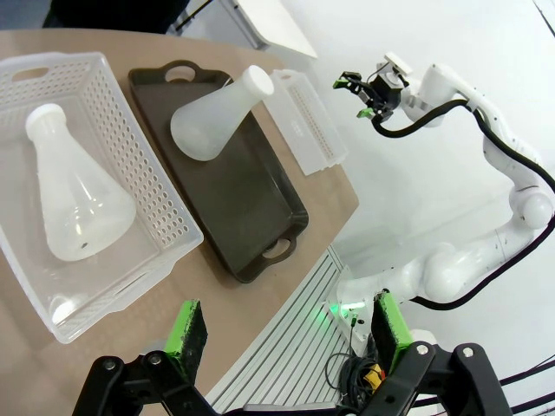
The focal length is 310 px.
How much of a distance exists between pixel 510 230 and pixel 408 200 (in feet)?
3.20

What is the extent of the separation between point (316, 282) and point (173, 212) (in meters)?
0.66

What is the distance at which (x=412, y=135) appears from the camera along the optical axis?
149.7cm

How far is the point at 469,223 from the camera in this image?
1.52 meters

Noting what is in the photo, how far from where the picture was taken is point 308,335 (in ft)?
2.62

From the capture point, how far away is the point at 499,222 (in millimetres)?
1432

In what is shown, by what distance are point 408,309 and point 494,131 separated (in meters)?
1.35

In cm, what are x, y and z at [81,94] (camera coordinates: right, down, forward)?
(-27.4, -16.4, 35.7)

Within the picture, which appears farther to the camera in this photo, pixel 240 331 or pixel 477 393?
pixel 240 331

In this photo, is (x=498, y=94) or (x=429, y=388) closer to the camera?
(x=429, y=388)

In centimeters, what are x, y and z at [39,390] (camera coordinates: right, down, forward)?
(-23.6, 17.7, 20.9)

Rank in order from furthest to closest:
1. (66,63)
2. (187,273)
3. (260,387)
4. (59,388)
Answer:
1. (260,387)
2. (187,273)
3. (66,63)
4. (59,388)

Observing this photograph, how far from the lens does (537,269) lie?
125.9 centimetres

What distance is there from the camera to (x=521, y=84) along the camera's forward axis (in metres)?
1.11

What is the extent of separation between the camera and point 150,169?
1.162 ft

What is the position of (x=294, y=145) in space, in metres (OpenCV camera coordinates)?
(0.043, -0.171, 0.796)

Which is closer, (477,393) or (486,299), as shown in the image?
(477,393)

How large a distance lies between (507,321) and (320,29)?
1957 mm

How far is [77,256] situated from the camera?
26.5cm

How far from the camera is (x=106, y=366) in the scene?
3.46 inches

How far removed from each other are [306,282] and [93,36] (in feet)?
2.63

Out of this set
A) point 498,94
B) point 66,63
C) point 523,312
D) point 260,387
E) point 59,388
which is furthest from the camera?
point 523,312

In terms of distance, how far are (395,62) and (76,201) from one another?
2.210ft
